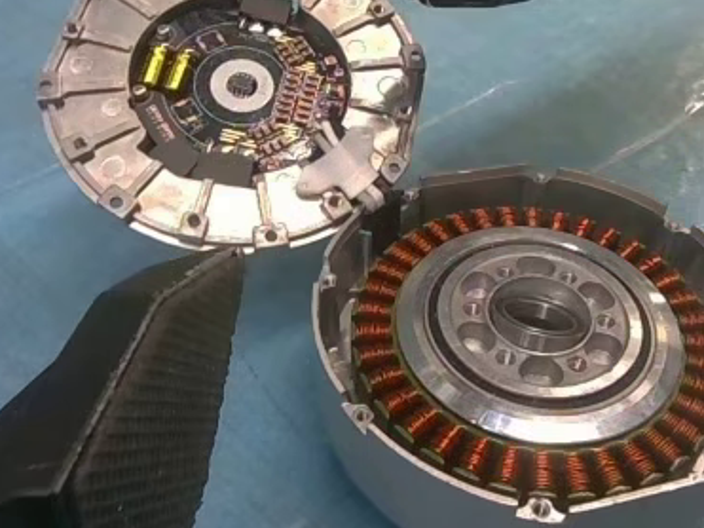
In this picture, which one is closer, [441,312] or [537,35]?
[441,312]

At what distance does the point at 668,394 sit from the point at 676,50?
211 mm

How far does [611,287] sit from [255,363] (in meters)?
0.086

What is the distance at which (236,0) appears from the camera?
198 mm

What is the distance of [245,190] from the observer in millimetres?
176

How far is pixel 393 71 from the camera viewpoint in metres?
0.191

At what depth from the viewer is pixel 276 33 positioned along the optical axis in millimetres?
196

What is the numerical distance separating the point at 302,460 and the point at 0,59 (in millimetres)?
220

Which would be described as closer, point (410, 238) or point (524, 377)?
point (524, 377)

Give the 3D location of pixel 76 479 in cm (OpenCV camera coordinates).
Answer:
(-2.2, 1.7, 6.3)

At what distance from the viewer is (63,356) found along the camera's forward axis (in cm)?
7.5

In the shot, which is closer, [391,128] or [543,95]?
[391,128]

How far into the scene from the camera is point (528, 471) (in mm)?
133

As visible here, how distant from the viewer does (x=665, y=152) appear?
0.248 meters

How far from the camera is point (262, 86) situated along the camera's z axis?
0.189 meters

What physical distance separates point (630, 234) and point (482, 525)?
0.086m

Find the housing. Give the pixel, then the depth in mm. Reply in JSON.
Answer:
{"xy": [545, 358], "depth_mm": 148}

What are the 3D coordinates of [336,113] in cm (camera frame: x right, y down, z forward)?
(-0.4, -3.8, 18.8)
